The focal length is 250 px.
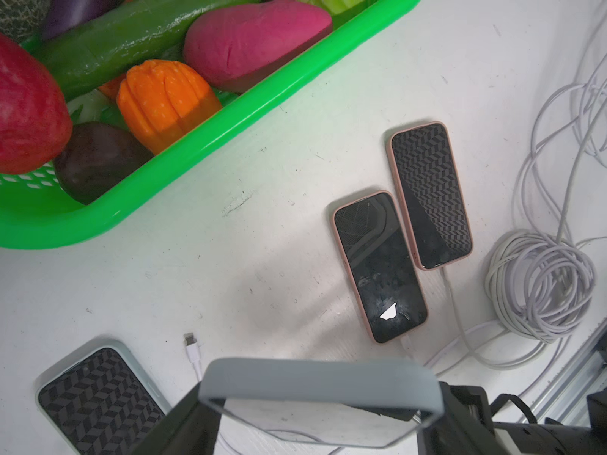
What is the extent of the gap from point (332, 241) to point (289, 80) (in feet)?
0.511

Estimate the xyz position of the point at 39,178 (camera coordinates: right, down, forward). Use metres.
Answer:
(-0.179, -0.031, 0.169)

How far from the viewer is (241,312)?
25.6 cm

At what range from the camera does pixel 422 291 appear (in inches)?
11.48

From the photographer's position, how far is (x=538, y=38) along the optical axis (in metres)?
0.349

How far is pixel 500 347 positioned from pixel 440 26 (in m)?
0.376

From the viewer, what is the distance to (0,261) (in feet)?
0.701

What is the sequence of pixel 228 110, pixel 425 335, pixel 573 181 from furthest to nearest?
pixel 573 181, pixel 425 335, pixel 228 110

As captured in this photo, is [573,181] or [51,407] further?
[573,181]

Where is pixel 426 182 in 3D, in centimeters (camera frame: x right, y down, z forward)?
(13.9, -4.7, 29.3)

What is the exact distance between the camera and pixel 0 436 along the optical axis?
0.684 ft

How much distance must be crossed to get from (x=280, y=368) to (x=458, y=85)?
0.374m

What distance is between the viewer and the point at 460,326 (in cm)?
30.4

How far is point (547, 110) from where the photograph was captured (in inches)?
13.68

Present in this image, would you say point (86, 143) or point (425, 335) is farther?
point (425, 335)

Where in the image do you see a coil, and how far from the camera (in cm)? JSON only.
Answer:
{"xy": [539, 283], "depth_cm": 30.0}

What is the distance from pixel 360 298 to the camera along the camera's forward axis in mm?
275

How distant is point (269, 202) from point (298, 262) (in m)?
0.067
